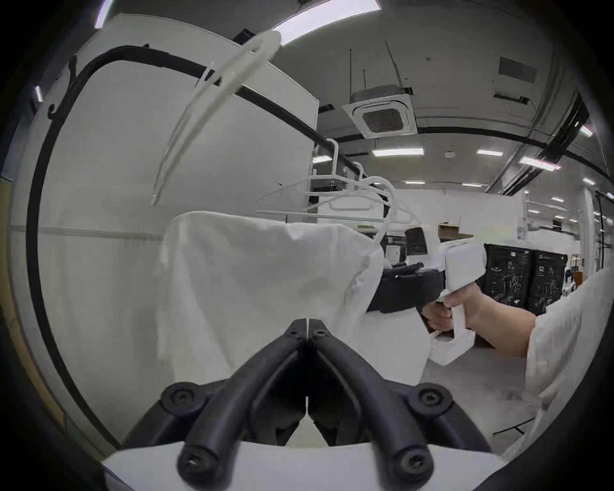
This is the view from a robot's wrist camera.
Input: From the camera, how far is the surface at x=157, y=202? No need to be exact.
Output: 0.37 m
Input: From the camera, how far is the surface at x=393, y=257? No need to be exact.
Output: 2.55 m
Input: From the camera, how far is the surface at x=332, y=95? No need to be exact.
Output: 3.63 m
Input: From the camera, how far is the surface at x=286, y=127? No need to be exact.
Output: 0.68 m
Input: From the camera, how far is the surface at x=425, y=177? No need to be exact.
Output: 4.43 m
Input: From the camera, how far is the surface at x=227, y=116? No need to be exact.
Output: 0.47 m
